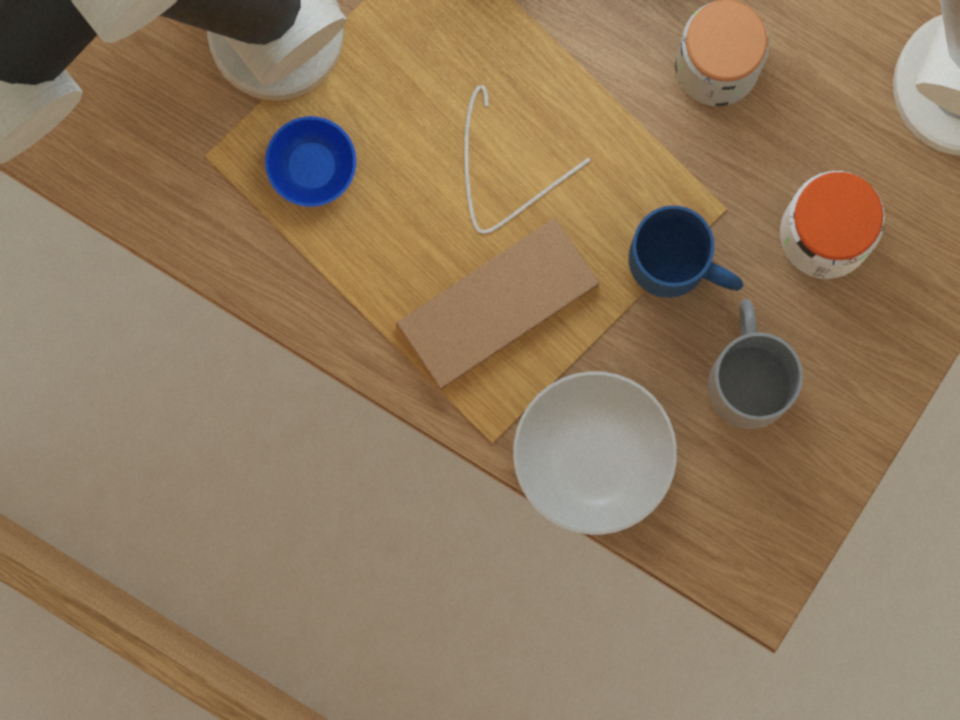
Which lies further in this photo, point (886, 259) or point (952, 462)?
point (952, 462)

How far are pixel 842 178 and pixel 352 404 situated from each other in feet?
3.68

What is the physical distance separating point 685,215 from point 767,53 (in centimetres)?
16.8

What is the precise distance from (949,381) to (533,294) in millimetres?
1041

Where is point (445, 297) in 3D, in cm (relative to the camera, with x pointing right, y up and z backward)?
(-3.2, 5.8, -341.2)

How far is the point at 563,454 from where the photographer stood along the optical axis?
341.9cm

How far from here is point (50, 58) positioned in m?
2.79

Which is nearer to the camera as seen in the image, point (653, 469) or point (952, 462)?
point (653, 469)

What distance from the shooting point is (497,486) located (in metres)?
4.30

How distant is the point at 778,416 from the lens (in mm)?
3353

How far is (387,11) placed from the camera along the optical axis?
346.1cm

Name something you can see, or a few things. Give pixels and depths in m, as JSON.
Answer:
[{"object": "mug", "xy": [676, 253], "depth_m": 3.435}]

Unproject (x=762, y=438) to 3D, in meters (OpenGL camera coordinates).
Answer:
(0.265, -0.074, -3.425)

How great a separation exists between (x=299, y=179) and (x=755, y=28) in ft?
1.49

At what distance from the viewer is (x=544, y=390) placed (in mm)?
3390

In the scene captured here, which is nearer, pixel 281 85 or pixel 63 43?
pixel 63 43

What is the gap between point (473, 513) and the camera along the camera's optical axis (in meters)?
4.30

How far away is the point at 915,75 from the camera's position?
11.237 ft
